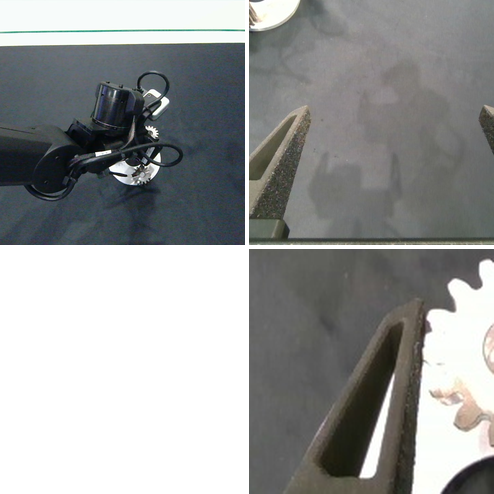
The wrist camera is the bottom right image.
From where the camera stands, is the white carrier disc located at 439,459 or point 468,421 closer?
Point 468,421, it seems.
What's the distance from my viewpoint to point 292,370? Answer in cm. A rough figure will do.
It's roughly 19 cm from the lens.
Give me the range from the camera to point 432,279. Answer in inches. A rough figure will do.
About 7 in.
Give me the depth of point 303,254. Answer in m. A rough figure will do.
Estimated at 0.19 m.
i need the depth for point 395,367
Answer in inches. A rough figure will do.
Somewhere near 4 in.
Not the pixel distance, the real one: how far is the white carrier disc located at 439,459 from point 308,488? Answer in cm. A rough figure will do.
Close to 10 cm.
